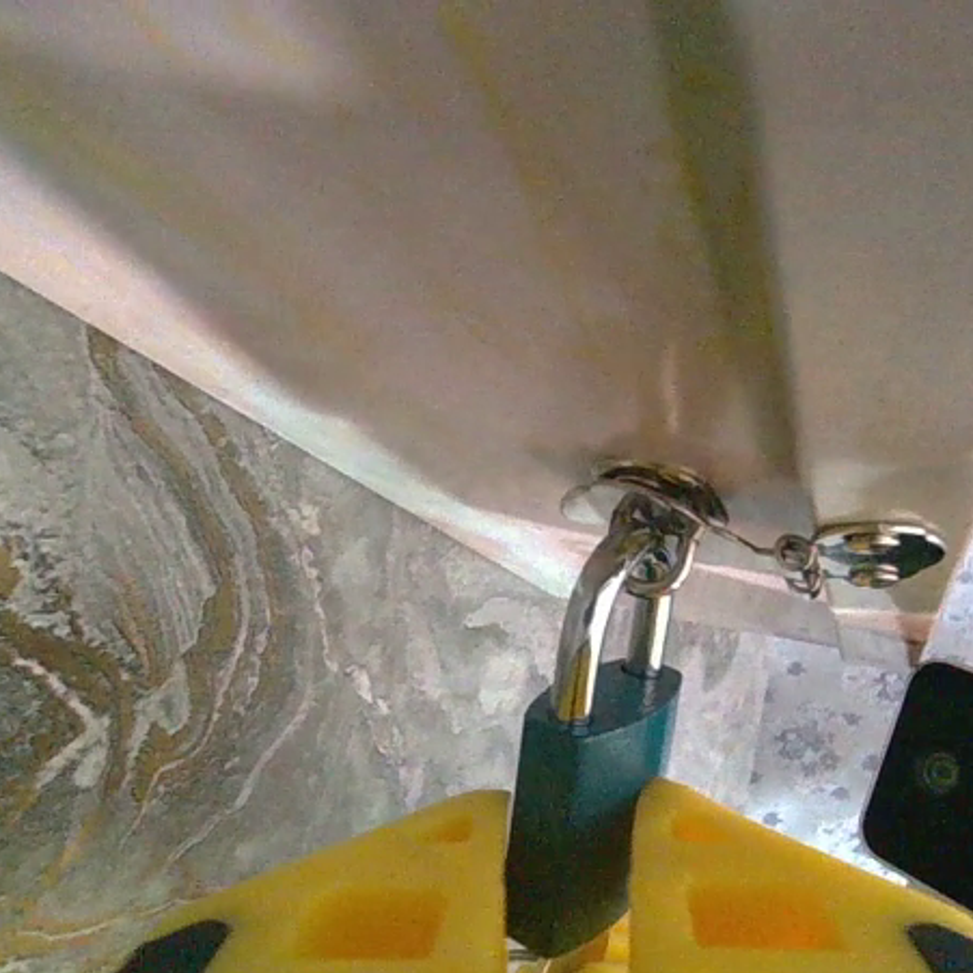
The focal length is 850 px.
How far away from the fingertips is the padlock? Measure in centimeters.
Answer:
Approx. 1.5 cm
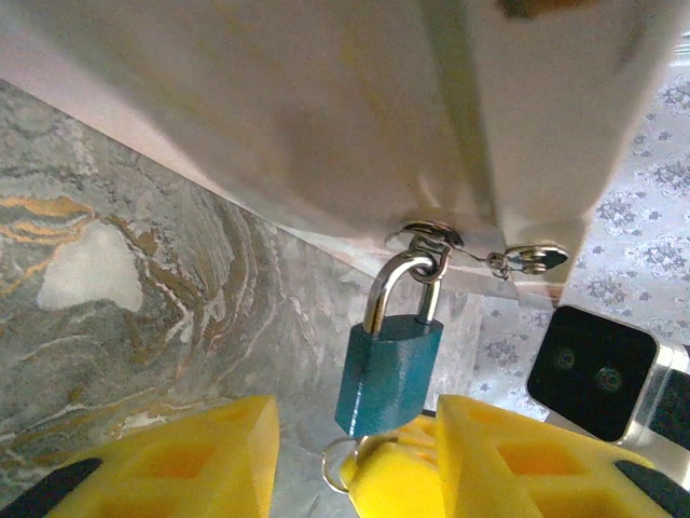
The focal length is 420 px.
How far away from the fingertips is the padlock? Measure in centimeters.
Answer:
Approx. 1.7 cm
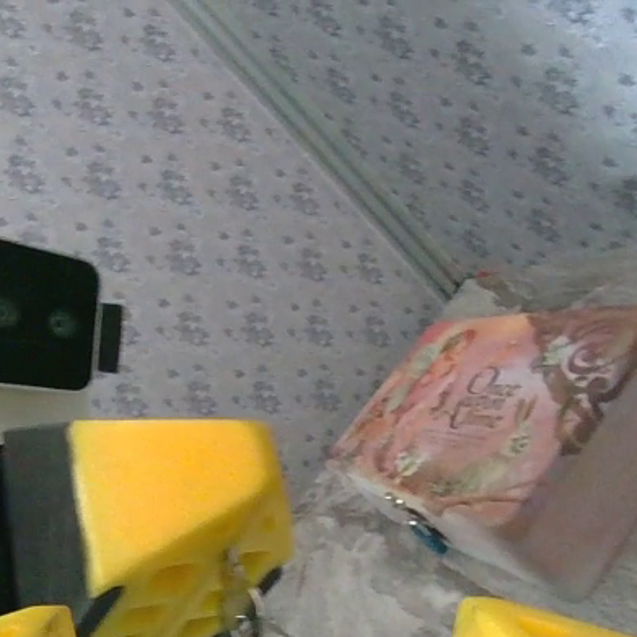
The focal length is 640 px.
How far away from the fingertips is the pink storybook-style box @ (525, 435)? Measure in centimeters.
Answer:
Approx. 35.1 cm
